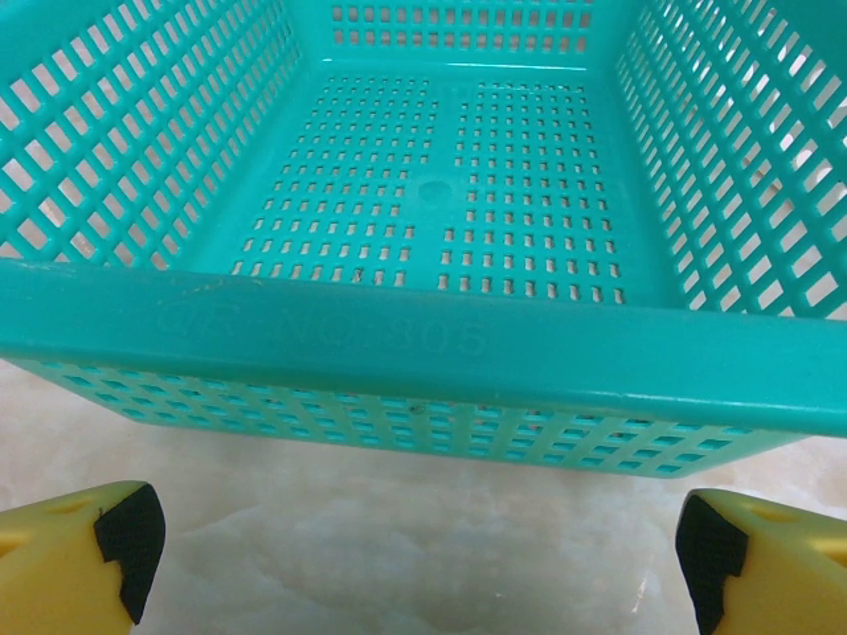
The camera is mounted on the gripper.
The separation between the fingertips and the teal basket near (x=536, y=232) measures one hundred seventy-one millimetres.
